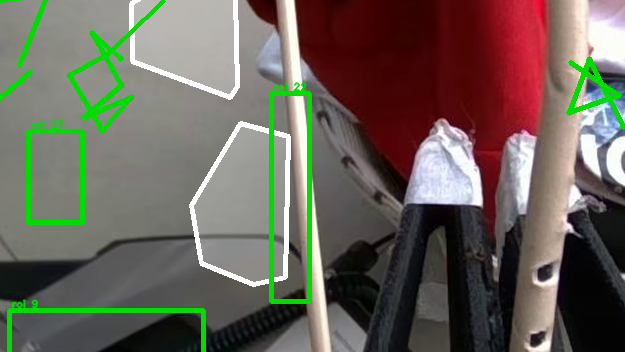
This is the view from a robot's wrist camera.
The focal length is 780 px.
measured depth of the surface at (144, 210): 96.0 centimetres
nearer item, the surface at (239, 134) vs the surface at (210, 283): the surface at (210, 283)
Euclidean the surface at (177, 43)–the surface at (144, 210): 21.4 centimetres
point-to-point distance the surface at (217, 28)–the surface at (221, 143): 15.2 centimetres
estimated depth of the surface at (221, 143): 96.4 centimetres
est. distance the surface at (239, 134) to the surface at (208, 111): 5.2 centimetres
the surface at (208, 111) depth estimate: 98.0 centimetres
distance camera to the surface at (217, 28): 101.0 centimetres
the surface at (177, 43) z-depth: 101.5 centimetres
